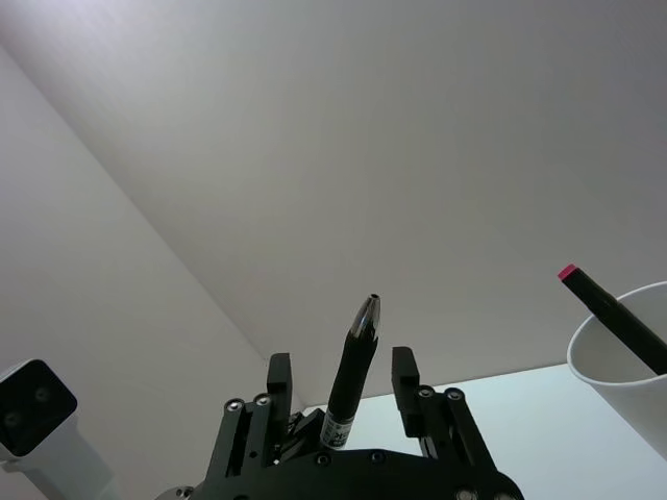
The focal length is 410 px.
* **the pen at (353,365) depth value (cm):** 15
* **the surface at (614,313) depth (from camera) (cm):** 25
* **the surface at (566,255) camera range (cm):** 38
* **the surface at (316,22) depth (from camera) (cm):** 40
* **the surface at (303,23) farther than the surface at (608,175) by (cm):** 9
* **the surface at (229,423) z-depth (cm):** 14
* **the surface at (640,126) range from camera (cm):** 29
